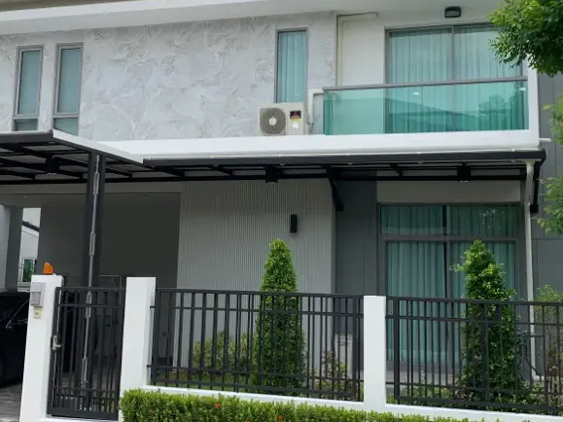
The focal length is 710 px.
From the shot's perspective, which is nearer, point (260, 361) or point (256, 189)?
point (260, 361)

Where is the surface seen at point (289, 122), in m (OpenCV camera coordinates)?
(0.12, -1.37, 10.85)

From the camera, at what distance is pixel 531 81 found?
9835mm

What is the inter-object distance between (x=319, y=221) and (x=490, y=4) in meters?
4.28

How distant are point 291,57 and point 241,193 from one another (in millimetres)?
2401

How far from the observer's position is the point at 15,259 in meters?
18.8

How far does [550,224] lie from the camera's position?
275 inches

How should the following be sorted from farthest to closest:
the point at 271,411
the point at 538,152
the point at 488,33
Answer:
1. the point at 488,33
2. the point at 538,152
3. the point at 271,411

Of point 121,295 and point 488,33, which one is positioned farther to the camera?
point 488,33

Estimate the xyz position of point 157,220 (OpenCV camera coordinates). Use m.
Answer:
(-2.84, 0.20, 16.16)

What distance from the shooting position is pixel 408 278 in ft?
36.6

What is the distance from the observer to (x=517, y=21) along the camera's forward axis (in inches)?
272

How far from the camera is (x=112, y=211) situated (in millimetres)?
16105

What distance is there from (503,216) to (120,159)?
579cm

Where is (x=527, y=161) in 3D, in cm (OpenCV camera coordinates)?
(324, -65, 943)

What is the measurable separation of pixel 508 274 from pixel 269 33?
542 cm

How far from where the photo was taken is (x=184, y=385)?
7486 millimetres

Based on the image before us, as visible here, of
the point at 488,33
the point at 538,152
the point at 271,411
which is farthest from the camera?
the point at 488,33

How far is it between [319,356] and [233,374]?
914mm

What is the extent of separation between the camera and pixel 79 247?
51.9 ft

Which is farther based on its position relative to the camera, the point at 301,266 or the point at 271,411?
the point at 301,266

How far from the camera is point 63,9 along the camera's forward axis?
1218cm

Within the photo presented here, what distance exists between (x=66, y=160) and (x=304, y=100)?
3.86 metres
